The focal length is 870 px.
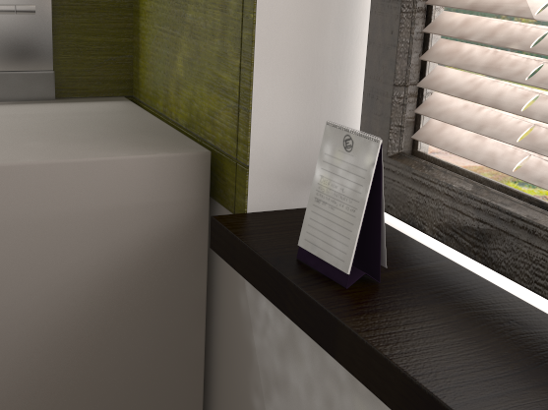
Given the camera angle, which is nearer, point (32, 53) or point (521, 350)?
point (521, 350)

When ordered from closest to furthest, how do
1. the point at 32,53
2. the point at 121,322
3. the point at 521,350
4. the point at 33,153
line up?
1. the point at 521,350
2. the point at 33,153
3. the point at 121,322
4. the point at 32,53

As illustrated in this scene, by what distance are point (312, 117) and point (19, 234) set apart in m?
0.44

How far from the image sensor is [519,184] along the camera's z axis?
30.7ft

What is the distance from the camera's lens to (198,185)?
4.27 feet

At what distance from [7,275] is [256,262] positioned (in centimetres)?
38

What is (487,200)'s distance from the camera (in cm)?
100

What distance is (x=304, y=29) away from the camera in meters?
1.20

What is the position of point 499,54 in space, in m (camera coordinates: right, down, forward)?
(0.27, -0.18, 1.04)

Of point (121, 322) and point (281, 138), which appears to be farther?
point (121, 322)

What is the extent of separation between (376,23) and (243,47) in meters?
0.18

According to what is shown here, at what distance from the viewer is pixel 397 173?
1164 mm

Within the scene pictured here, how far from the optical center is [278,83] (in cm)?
120

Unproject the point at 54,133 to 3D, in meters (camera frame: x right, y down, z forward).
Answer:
(-0.34, -0.11, 1.36)

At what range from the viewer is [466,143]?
3.59 feet

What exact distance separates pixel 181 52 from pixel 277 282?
543mm

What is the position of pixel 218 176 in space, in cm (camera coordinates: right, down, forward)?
(-8, -4, 132)

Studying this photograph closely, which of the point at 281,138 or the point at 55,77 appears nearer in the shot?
the point at 281,138

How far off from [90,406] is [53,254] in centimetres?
26

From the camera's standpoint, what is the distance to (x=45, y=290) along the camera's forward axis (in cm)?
124

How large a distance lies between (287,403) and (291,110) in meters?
0.40

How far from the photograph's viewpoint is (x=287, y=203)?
4.15 feet

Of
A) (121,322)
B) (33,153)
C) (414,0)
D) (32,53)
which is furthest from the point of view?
(32,53)
